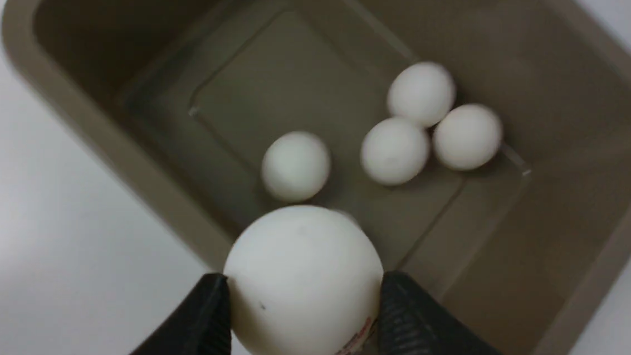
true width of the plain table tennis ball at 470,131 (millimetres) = 44
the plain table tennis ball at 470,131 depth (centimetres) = 31.1
